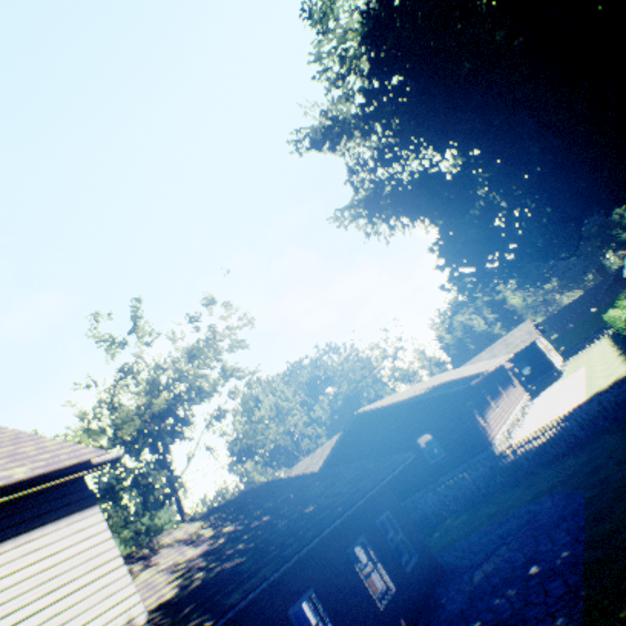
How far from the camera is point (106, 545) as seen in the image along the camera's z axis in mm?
8550

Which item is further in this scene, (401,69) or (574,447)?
(401,69)

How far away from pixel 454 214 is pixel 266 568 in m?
24.1

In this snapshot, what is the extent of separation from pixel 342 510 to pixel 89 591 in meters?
5.93

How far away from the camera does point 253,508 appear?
49.8 feet

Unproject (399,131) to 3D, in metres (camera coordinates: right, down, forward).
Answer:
(5.28, -11.07, 29.82)

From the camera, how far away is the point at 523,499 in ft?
58.6

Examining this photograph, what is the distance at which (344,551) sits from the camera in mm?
12975

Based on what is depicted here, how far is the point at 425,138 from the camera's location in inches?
1126

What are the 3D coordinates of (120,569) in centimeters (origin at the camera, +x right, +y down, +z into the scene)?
(-332, 442, 846)

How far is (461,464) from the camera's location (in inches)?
1072

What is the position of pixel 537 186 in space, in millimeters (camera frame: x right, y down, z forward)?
(11040, -6229, 24240)

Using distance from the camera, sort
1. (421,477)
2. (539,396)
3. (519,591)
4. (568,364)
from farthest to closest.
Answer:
(568,364) → (539,396) → (421,477) → (519,591)

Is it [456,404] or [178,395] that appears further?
[178,395]

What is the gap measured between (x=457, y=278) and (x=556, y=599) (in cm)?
2233

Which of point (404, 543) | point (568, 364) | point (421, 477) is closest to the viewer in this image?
point (404, 543)

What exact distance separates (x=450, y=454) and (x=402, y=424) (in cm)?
306

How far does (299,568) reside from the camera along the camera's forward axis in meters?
11.5

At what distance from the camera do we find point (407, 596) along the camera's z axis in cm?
1368

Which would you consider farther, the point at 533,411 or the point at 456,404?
the point at 533,411

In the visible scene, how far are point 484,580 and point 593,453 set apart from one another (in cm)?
744

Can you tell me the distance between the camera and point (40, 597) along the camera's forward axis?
7341 mm

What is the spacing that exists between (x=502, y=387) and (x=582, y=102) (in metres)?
22.5
